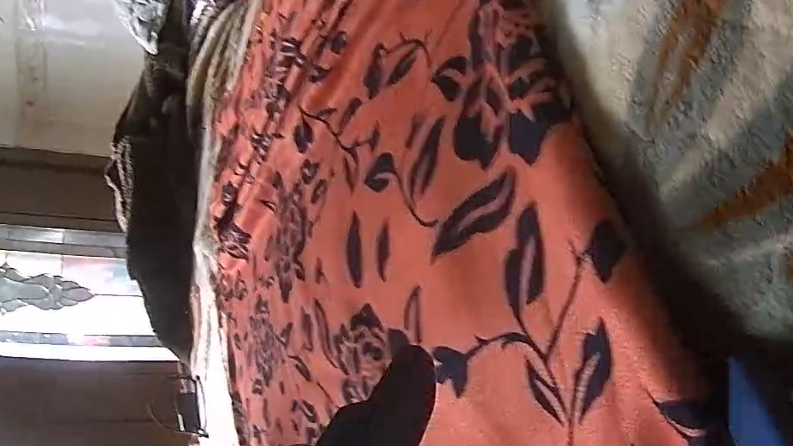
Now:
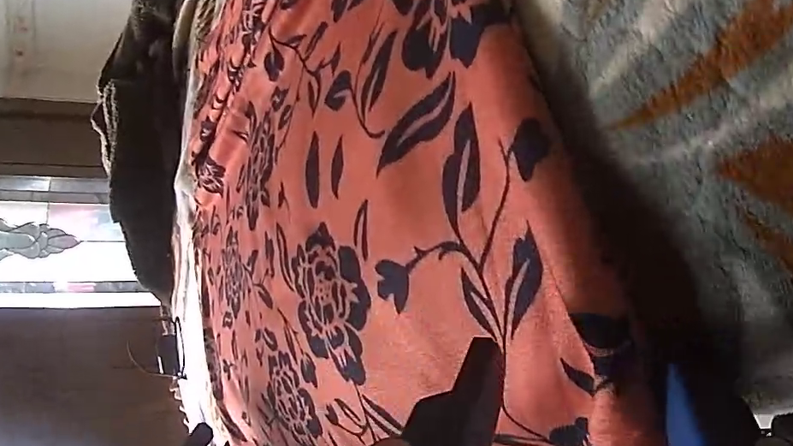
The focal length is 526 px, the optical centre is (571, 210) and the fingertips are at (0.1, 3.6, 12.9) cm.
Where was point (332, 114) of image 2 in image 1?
[373, 195]
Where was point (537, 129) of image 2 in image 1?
[611, 232]
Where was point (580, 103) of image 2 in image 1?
[649, 203]
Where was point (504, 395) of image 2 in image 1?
out of view
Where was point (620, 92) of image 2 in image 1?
[691, 196]
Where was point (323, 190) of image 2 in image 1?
[368, 271]
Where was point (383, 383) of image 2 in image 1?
out of view
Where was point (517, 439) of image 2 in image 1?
out of view
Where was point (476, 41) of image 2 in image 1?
[539, 139]
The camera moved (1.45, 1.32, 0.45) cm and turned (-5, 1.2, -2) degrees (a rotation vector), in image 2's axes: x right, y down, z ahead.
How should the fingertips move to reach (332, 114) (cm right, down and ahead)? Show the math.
In image 1: (373, 195)
Lens distortion: too large to triangulate
Depth by eye ≈ 20.6 cm
Right of the camera ≈ -10.2 cm
Down from the camera ≈ -4.1 cm
From the fingertips = (right, down, depth) - fingertips = (-10.2, -4.1, 20.6) - (0.1, 3.6, 12.9) = (-10.3, -7.7, 7.7) cm
Between the fingers? no
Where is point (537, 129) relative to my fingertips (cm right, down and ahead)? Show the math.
In image 1: (611, 232)
Lens distortion: small
With the camera's turn undone = (611, 232) rotated by (5, -1.2, 2) degrees = (600, 187)
Shift in x = 600 - 537 = 63 px
Pixels from centre = 600 - 571 = 29 px
Depth = (focal length × move right - pixels from centre × move ahead) / shift = (526 × 1.45 - 29 × 0.45) / 63 = (762.7 - 13.05) / 63 = 749.65 / 63 = 11.9 cm
Right of the camera = (x - centre x) × depth / focal length = (537 - 571) × 11.9 / 526 = -0.8 cm
Down from the camera = (y - centre y) × depth / focal length = (129 - 210) × 11.9 / 526 = -1.8 cm
From the fingertips = (right, down, depth) - fingertips = (-0.8, -1.8, 11.9) - (0.1, 3.6, 12.9) = (-0.9, -5.4, -1.0) cm
Between the fingers? no
